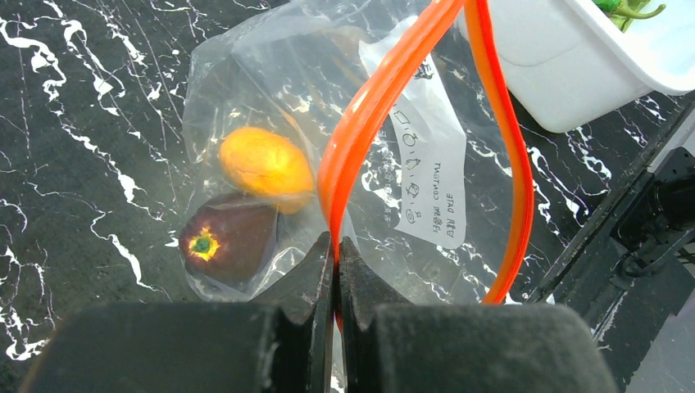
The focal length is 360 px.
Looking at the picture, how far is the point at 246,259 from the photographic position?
306mm

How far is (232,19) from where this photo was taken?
39.9cm

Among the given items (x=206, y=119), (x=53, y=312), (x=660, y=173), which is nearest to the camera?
(x=53, y=312)

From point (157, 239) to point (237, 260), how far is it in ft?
0.25

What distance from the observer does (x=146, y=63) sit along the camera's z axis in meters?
0.36

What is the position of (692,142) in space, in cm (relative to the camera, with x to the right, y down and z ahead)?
(50.3, -8.3, 50.2)

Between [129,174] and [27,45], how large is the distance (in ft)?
0.55

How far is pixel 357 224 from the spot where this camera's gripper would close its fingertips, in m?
0.21

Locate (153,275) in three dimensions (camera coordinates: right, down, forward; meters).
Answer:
(-0.161, 0.065, 0.303)

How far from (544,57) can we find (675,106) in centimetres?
31.0

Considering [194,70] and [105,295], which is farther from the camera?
[194,70]

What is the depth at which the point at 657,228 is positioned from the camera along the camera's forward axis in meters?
0.43

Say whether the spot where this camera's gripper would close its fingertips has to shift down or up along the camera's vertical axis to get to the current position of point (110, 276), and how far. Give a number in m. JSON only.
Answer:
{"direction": "down", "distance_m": 0.046}

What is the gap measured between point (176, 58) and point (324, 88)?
0.517 feet

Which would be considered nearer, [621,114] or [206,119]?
[206,119]

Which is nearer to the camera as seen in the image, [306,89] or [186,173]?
[186,173]

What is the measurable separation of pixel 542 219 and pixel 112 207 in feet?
1.46

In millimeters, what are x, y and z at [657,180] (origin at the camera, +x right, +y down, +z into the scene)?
(412, -25, 455)

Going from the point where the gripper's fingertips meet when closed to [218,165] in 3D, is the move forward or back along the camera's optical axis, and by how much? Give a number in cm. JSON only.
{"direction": "forward", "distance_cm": 18.8}

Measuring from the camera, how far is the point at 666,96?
20.49 inches

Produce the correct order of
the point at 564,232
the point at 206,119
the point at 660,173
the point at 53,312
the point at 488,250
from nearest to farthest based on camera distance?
the point at 53,312, the point at 206,119, the point at 488,250, the point at 564,232, the point at 660,173

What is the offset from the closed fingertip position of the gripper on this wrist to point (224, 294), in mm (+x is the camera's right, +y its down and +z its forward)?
(-100, 63, 158)

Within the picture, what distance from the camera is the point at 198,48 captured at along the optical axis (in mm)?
376

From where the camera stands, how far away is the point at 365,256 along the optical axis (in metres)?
0.35

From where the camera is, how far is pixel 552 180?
42.7 cm

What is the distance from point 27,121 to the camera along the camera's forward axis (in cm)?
31.9

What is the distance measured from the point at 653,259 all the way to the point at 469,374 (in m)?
0.53
